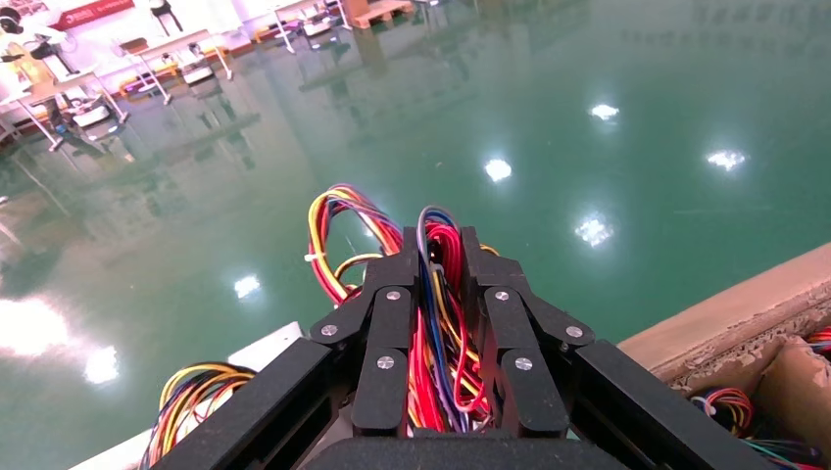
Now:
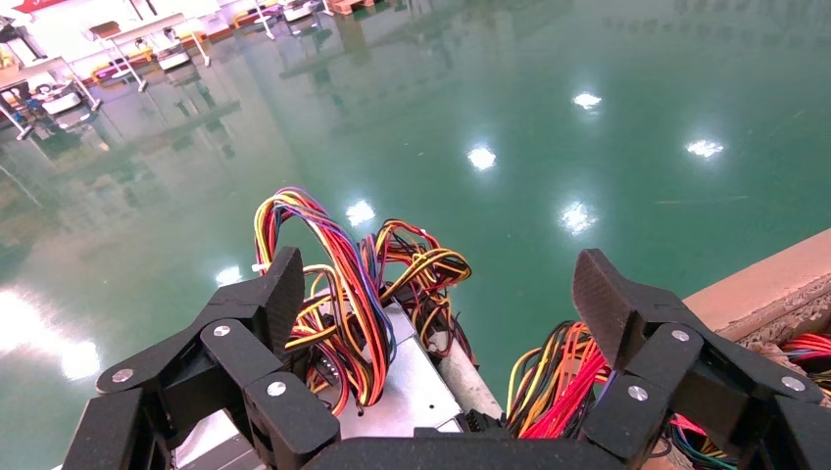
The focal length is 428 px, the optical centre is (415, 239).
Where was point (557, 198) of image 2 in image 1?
[574, 208]
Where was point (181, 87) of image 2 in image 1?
[204, 100]
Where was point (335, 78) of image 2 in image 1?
[353, 91]
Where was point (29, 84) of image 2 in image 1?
[62, 98]
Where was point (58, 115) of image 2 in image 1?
[87, 127]
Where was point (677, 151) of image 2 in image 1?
[697, 161]
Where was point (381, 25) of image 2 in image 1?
[399, 39]
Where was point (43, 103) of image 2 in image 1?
[74, 116]
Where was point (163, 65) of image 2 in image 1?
[187, 79]
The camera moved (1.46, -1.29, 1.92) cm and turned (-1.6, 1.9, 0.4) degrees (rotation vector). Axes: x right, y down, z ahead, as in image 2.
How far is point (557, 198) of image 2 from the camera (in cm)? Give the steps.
Match in image 1: (574, 208)
Lens distortion: small
Without the rotation = (574, 208) rotated by (1.6, -1.9, -0.4) degrees = (558, 195)
Disparity in y = 195 - 198 = -3 px, too small to triangulate
Depth by eye ~ 188.3 cm
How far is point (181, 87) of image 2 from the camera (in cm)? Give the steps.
Match in image 1: (204, 100)
Lens distortion: small
Without the rotation = (204, 100) rotated by (1.6, -1.9, -0.4) degrees = (183, 86)
Disparity in x = 183 - 181 = 2 px, too small to triangulate
Depth by eye ~ 482.6 cm
